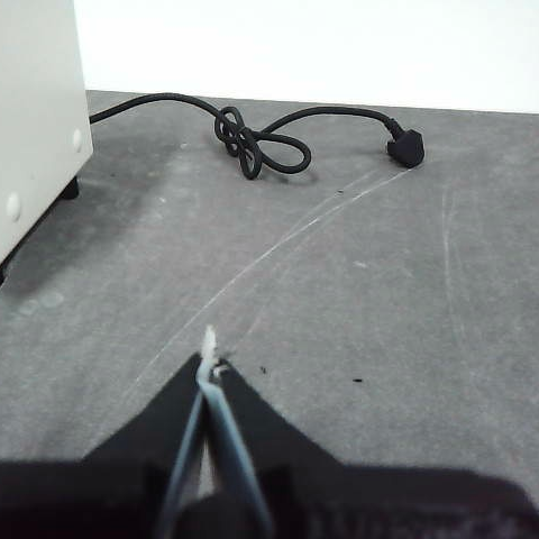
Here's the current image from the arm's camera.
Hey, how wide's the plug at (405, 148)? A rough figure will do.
3 cm
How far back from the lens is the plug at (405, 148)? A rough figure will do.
52 cm
